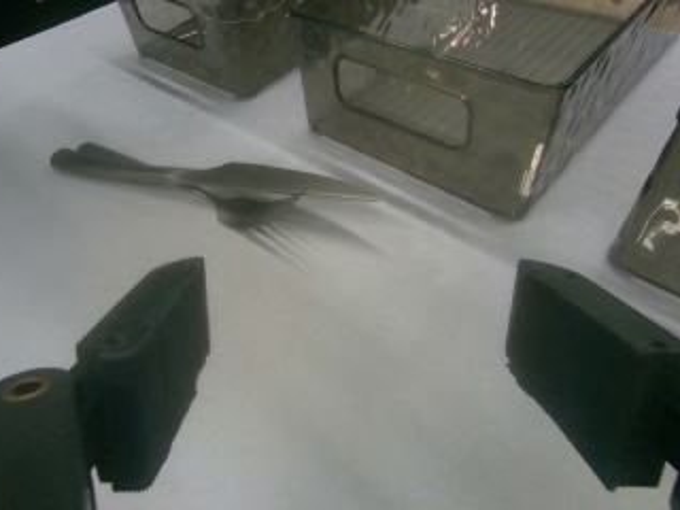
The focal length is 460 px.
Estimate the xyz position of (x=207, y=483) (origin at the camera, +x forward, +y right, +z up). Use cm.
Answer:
(16.7, -4.9, -8.4)

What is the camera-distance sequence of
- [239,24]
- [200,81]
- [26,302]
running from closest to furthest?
1. [26,302]
2. [239,24]
3. [200,81]

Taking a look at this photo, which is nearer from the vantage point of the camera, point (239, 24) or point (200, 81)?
point (239, 24)

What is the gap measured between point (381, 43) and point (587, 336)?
184mm

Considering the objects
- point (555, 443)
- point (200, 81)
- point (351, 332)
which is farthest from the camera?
point (200, 81)

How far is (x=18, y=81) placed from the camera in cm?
38.0

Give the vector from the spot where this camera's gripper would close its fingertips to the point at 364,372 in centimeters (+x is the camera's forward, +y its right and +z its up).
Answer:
(8.0, 0.7, -4.2)

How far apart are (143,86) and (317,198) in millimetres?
203

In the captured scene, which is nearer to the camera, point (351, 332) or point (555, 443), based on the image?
point (555, 443)

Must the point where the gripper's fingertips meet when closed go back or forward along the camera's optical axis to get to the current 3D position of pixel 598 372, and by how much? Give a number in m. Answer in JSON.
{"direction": "back", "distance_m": 0.036}

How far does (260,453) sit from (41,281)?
0.506 feet

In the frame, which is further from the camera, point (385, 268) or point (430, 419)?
point (385, 268)

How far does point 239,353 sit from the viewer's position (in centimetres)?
20.1

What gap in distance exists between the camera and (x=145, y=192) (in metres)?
0.276

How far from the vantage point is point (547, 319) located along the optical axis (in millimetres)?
89

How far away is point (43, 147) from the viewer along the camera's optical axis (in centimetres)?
31.4

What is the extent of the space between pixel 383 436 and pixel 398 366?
3.0cm

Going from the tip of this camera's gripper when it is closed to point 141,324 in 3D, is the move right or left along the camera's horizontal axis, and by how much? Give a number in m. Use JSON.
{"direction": "left", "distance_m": 0.034}

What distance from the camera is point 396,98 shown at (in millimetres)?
315

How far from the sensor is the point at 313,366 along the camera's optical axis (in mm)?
196

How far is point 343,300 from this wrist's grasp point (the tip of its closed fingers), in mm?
105

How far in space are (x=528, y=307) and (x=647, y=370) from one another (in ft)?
0.094

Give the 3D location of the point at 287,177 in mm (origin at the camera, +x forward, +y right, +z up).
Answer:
(244, -28, 41)

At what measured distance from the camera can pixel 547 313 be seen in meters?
0.089

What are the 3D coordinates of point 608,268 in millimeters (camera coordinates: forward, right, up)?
(220, 125, -6)

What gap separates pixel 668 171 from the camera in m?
0.177

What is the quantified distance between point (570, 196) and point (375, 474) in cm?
17.8
